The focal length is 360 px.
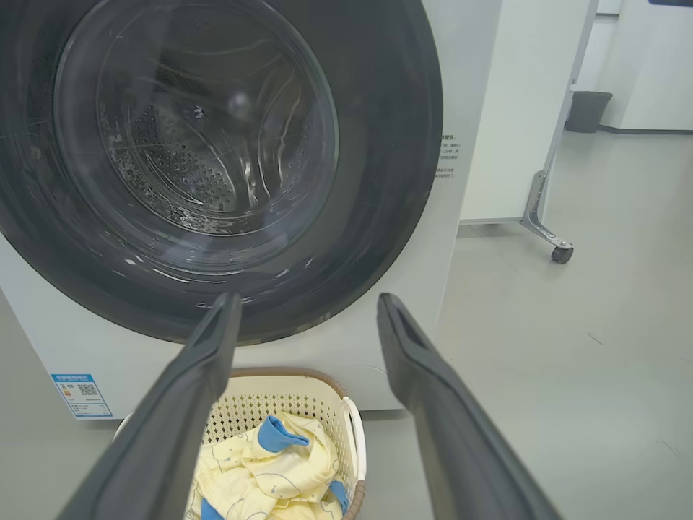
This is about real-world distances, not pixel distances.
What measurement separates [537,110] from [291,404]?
1.026 metres

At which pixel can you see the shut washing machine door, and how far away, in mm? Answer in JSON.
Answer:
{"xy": [193, 144], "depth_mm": 394}

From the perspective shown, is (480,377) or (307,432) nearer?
(307,432)

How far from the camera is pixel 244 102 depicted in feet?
1.198

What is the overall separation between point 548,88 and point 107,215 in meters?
1.129

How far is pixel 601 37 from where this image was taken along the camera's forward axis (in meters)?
2.887

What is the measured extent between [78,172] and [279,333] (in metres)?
0.290

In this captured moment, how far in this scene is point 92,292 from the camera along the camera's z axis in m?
0.380

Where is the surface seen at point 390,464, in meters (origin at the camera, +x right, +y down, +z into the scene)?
(0.064, 0.305, 0.544)

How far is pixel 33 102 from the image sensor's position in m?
0.297

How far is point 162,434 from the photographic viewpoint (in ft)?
0.202

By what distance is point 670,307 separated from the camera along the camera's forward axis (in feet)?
3.006

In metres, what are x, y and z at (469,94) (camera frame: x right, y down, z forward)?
(0.120, -0.163, 0.357)

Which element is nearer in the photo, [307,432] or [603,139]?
[307,432]

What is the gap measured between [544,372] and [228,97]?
730mm

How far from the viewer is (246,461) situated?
45.5 cm

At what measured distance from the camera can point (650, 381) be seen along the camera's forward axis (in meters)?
0.710

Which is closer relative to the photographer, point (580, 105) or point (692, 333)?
point (692, 333)
